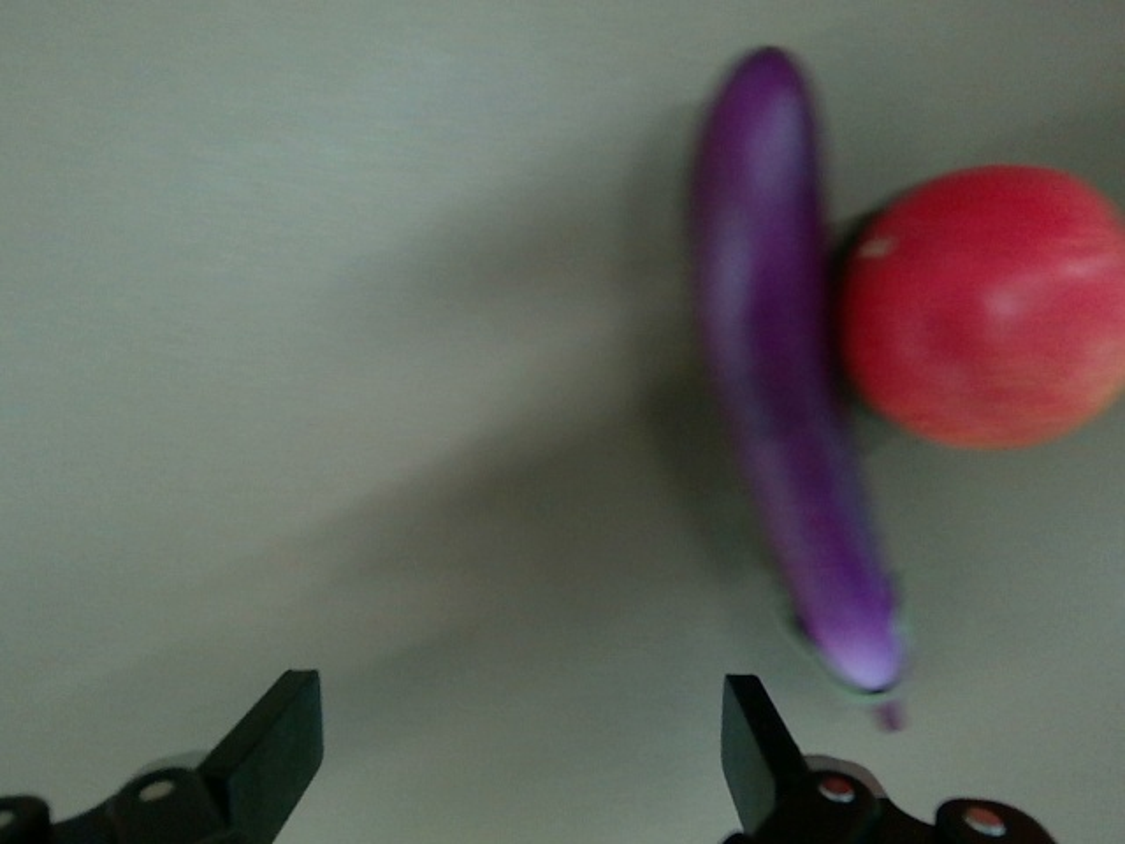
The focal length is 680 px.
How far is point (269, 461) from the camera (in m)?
0.232
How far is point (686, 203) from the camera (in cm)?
20.7
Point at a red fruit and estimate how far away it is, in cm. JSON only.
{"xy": [981, 303], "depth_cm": 17.7}
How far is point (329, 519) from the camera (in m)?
0.240
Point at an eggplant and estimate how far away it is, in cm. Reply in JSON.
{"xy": [760, 245], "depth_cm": 19.3}
